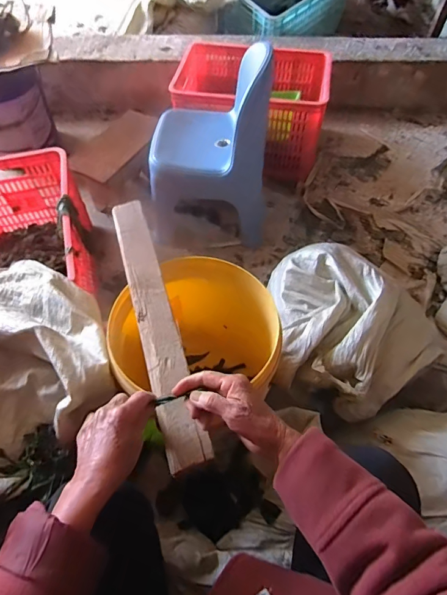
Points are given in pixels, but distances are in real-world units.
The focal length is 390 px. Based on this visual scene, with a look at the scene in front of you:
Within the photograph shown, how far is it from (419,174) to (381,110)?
47.1 centimetres

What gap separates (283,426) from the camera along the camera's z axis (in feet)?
1.46

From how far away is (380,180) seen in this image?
60.95 inches

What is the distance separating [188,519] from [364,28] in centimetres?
251.5

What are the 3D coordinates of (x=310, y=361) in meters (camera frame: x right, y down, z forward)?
(0.189, 0.139, 0.838)

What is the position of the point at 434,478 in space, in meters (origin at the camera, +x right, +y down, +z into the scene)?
(0.390, 0.334, 0.712)

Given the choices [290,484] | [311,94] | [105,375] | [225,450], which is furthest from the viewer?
[311,94]

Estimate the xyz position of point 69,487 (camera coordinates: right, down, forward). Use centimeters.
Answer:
(-16.8, 20.7, 41.9)

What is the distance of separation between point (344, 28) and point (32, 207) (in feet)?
6.50

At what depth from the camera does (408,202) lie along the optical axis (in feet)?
4.78

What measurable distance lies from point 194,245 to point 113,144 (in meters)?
0.42

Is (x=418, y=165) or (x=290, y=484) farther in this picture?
(x=418, y=165)

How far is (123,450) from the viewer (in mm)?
439

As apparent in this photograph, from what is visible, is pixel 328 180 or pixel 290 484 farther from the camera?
pixel 328 180

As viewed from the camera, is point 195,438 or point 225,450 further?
point 225,450

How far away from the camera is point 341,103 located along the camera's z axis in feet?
5.87

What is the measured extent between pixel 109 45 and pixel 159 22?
380 mm

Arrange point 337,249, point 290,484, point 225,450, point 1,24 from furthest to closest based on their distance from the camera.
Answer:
point 1,24
point 337,249
point 225,450
point 290,484

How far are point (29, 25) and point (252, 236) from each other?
110.6 centimetres

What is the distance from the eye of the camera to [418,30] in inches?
87.64

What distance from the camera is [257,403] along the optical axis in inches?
17.78

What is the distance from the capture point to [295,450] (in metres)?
0.43

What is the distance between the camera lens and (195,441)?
20.81 inches
